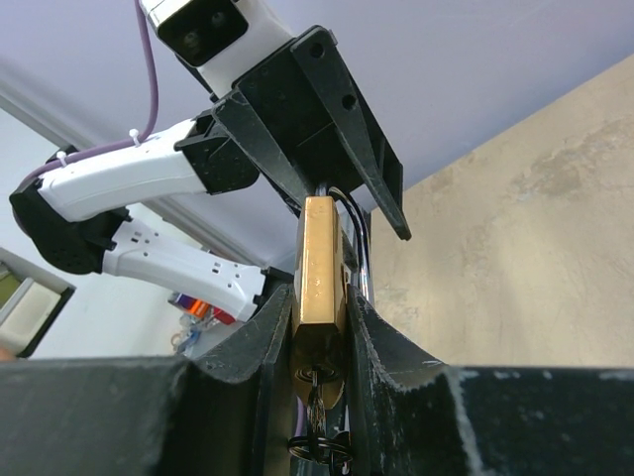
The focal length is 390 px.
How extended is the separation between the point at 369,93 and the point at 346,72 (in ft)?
1.414

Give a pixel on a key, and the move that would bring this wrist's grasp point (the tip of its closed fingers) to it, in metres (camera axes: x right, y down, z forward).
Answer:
(315, 398), offset (-0.001, 0.021, -0.052)

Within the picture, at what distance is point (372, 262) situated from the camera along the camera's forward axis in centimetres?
65.2

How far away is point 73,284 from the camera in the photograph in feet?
6.948

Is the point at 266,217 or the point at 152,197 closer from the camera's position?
the point at 152,197

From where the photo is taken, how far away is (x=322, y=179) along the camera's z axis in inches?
10.16

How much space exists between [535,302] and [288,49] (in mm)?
354

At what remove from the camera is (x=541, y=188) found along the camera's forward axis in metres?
0.489

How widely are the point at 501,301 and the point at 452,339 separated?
71 mm

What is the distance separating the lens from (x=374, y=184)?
0.669ft

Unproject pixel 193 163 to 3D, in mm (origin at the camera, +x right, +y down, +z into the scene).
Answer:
(-117, -72, 347)

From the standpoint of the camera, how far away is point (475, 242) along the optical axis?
51.6 cm

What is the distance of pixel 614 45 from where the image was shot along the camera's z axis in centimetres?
52.7

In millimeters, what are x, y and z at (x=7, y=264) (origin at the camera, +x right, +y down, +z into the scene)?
(-1643, 104, 1992)

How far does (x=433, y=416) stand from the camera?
33 millimetres

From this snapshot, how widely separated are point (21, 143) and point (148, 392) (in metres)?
2.102

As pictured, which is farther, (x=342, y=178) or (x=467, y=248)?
(x=467, y=248)

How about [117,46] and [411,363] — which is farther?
[117,46]
